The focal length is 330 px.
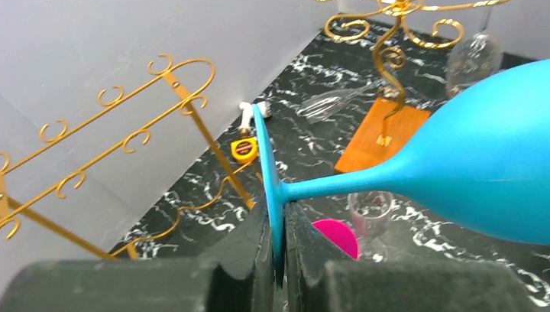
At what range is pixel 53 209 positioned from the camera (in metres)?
0.565

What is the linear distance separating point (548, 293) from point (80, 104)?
30.72 inches

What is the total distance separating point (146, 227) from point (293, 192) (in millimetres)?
645

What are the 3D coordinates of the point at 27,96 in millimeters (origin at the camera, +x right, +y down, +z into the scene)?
(-350, -84, 475)

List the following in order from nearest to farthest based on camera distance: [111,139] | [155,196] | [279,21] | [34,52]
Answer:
[34,52] < [111,139] < [155,196] < [279,21]

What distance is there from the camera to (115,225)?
2.229 ft

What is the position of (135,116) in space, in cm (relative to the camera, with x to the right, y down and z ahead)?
(-25.7, -7.3, 62.0)

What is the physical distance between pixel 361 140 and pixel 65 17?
54.7 centimetres

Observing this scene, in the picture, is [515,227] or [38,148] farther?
[38,148]

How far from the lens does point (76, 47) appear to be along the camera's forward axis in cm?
50.0

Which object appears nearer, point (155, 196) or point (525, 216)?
point (525, 216)

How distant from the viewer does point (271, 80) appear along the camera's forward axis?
885mm

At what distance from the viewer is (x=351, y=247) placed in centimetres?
44.0

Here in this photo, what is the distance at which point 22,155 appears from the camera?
498 mm

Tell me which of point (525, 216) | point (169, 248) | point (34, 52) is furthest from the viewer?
point (169, 248)

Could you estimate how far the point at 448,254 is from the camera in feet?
1.764

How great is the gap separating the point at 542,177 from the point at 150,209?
0.726 metres

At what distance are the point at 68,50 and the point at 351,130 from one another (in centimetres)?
53.8

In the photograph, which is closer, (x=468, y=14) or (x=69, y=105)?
(x=69, y=105)

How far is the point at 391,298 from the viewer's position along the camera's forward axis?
3.1cm

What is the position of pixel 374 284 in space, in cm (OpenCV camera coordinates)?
(1.0, 1.3, 3.2)

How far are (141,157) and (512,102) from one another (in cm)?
64.9

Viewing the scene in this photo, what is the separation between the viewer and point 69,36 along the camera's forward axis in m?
0.488
